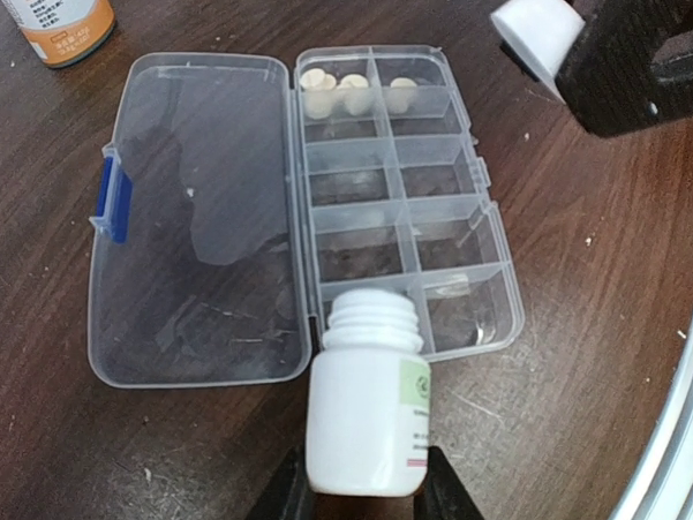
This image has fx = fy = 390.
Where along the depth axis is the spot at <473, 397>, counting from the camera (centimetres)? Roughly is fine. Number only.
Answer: 12
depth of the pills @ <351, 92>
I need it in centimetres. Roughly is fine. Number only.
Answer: 15
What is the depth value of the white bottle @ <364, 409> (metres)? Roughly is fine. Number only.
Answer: 0.08
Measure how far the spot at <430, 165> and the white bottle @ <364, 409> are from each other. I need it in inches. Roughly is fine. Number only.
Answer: 4
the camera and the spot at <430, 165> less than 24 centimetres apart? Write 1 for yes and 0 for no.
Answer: 1
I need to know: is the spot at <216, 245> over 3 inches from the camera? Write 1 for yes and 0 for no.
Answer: 1
